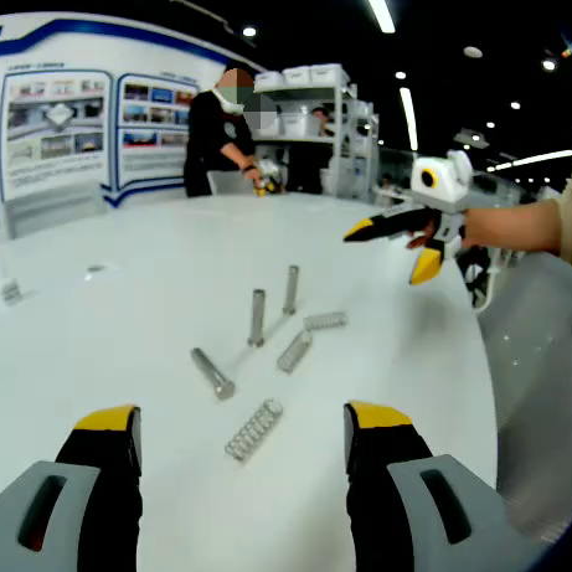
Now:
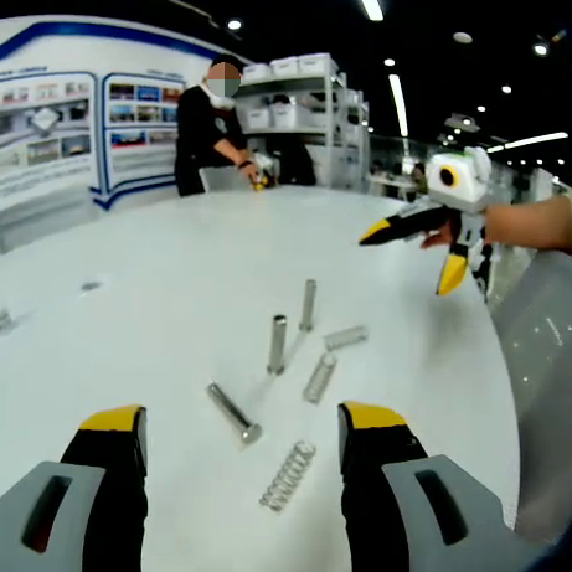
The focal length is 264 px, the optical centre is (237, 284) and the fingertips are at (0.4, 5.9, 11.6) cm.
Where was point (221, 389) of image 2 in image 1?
[203, 352]
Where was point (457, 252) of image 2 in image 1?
[433, 246]
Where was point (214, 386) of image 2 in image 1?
[197, 350]
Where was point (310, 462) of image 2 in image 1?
[278, 420]
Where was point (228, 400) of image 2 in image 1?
[209, 361]
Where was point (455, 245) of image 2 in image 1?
[432, 240]
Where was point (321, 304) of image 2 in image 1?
[306, 292]
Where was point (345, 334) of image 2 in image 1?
[324, 317]
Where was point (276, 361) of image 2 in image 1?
[255, 334]
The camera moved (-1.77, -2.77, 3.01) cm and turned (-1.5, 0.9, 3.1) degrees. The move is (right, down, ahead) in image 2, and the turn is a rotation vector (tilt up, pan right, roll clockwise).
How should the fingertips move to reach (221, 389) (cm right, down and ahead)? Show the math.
In image 1: (203, 352)
Lens distortion: too large to triangulate
Estimated depth ≈ 21.0 cm
Right of the camera ≈ -1.4 cm
Down from the camera ≈ 8.9 cm
From the fingertips = (right, down, depth) - fingertips = (-1.4, 8.9, 21.0) - (0.4, 5.9, 11.6) = (-1.8, 3.0, 9.4) cm
Between the fingers? no
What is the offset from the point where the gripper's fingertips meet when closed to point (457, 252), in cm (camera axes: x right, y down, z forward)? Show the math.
In image 1: (433, 246)
Lens distortion: too large to triangulate
Estimated depth ≈ 19.9 cm
Right of the camera ≈ 22.4 cm
Down from the camera ≈ -3.2 cm
From the fingertips = (right, down, depth) - fingertips = (22.4, -3.2, 19.9) - (0.4, 5.9, 11.6) = (22.0, -9.1, 8.3) cm
Between the fingers? no
